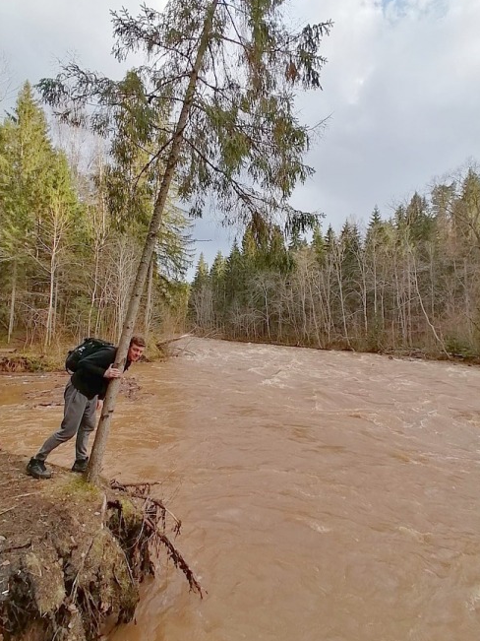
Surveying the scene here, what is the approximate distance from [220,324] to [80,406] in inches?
2068

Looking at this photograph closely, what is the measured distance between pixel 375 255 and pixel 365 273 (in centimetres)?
253

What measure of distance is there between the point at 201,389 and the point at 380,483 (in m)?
7.44

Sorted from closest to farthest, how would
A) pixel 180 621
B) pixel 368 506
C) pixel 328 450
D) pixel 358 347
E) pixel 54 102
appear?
pixel 180 621
pixel 54 102
pixel 368 506
pixel 328 450
pixel 358 347

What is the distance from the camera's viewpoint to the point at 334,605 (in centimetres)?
320

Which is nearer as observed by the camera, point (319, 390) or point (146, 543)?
point (146, 543)

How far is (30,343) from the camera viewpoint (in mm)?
18192

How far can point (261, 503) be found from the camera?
483 centimetres

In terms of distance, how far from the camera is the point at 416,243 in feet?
117

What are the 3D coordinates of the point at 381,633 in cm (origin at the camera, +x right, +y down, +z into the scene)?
(108, 239, 291)

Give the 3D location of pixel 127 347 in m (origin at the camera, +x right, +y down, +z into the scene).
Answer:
(-1.09, 0.25, 3.54)

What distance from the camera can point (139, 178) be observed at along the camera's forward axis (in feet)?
15.2

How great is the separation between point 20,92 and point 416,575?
27644 millimetres

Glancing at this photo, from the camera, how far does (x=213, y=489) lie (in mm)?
5173

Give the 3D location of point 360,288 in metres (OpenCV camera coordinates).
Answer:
(12.13, -3.32, 36.59)

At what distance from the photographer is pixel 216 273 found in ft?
195

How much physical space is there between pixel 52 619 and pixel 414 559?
3377mm

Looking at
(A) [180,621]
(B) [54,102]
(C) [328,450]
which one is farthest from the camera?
(C) [328,450]

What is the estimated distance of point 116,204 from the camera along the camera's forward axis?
15.4 ft

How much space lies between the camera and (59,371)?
14.1 meters

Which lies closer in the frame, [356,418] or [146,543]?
[146,543]

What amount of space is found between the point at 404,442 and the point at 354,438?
37.7 inches

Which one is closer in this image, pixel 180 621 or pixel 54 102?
pixel 180 621
